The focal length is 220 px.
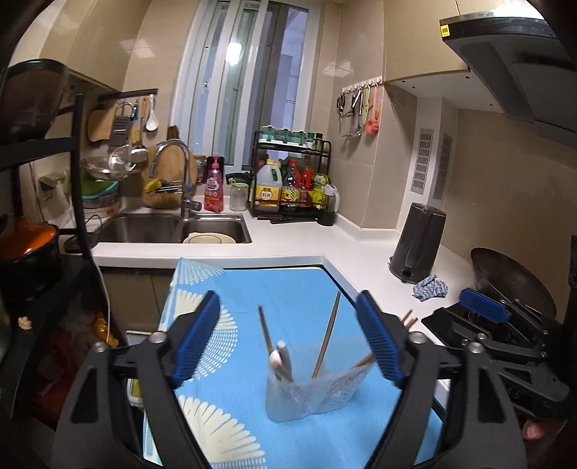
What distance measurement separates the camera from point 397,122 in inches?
30.40

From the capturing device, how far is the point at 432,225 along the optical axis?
55.7 centimetres

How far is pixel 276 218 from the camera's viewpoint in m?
1.047

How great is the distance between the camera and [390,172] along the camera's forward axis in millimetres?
855

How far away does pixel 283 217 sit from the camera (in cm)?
107.1

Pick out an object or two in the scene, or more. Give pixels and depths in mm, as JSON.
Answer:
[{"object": "white-tipped spoon handle", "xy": [276, 357], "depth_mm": 220}]

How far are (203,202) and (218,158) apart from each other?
24.2 centimetres

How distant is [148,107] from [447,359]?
51.15 inches

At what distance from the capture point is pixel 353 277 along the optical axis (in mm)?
636

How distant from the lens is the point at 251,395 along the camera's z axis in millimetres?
306

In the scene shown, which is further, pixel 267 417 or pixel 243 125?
pixel 243 125

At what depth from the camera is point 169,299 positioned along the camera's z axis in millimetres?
466

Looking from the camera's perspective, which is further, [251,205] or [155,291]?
[251,205]

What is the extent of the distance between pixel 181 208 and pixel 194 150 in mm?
382

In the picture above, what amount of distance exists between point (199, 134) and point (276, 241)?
792mm

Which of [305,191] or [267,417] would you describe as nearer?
[267,417]

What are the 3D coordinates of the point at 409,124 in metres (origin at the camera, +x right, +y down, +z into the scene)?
(0.534, -0.489, 0.789)

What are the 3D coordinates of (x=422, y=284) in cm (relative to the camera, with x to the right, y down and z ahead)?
(41.8, 15.6, 59.1)
